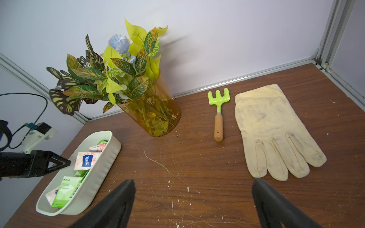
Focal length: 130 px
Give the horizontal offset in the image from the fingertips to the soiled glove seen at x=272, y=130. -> 194 mm right
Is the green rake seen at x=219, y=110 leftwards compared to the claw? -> nope
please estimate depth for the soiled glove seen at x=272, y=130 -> 304 mm
